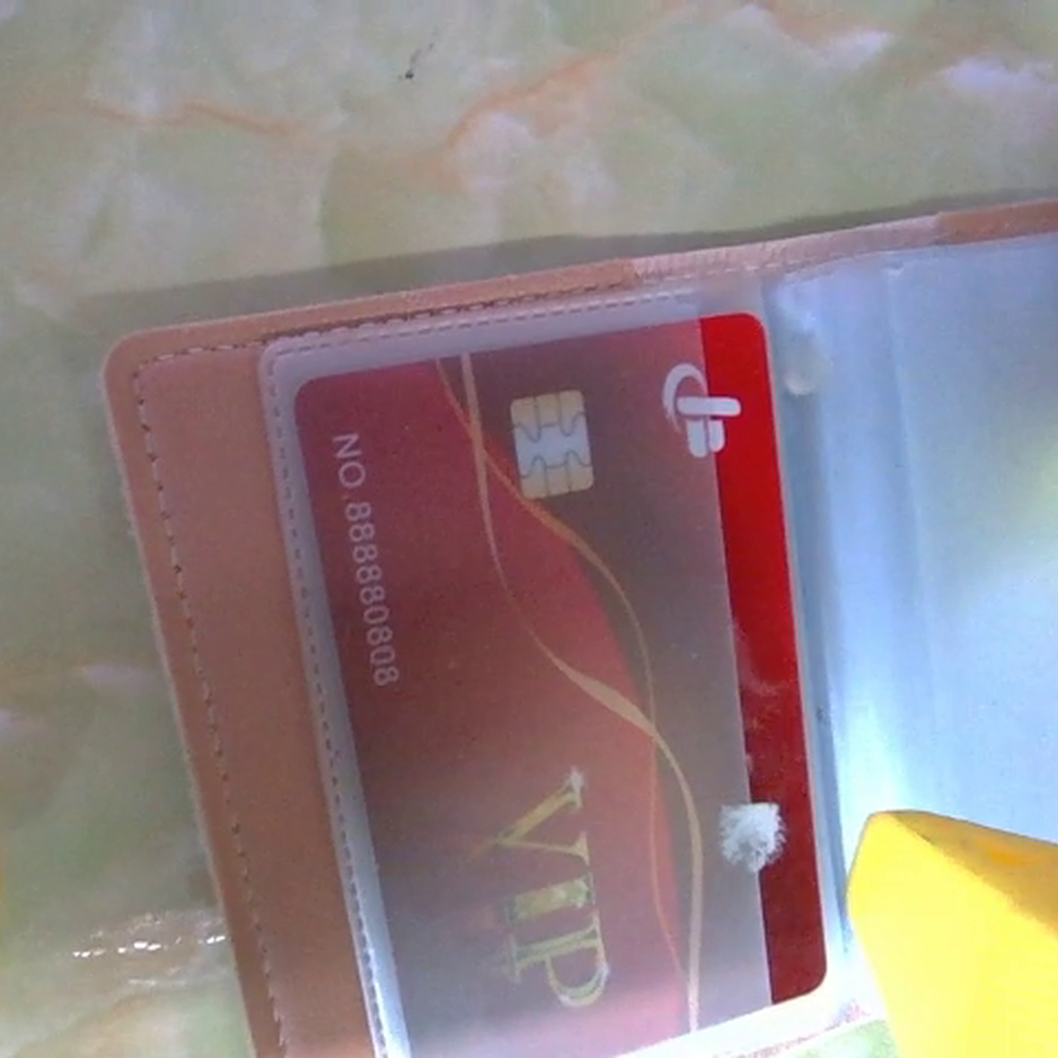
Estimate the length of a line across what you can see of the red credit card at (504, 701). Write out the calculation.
Actual size ≈ 5.5 cm
Endpoints: (342, 717), (796, 674)
Apparent size = √((796 − 342)² + (717 − 674)²) = 456 px
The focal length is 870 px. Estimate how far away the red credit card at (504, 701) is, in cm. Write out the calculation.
Depth = focal length × actual size ÷ apparent size = 870 × 5.5 ÷ 456 = 10.5 cm
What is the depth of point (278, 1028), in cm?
10.1
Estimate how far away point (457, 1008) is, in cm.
10.2
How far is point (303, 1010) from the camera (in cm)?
10.1
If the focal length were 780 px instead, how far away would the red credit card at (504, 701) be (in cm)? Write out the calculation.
Depth = focal length × actual size ÷ apparent size = 780 × 5.5 ÷ 456 = 9.4 cm
